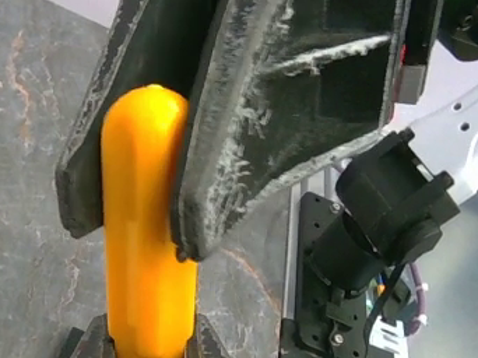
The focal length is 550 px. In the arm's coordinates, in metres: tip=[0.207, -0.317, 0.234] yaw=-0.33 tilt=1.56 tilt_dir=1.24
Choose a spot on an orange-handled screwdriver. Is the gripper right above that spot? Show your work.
Orange-handled screwdriver: at (151, 288)
Spot straight below the gripper: (153, 330)
Gap right in the picture ≈ -0.013 m
Gap up in the picture ≈ -0.018 m (measured parallel to the ground, though from here the point appears above the landing spot)
Picture right, in the arm's axes = (cos(yaw), sin(yaw)) = (cos(-0.33), sin(-0.33)) = (0.946, -0.324)
Picture up, in the arm's axes = (-sin(yaw), cos(yaw)) = (0.324, 0.946)
Move = gap right × picture right + gap up × picture up = -0.013 × (0.946, -0.324) + (-0.018) × (0.324, 0.946) = (-0.018, -0.013) m
New position = tip + move = (0.207, -0.317) + (-0.018, -0.013) = (0.189, -0.330) m
Length of the move = √((-0.018)² + (-0.013)²) = 0.022 m
Lined up (within 0.02 m)? 0.022 ≥ 0.02, so no
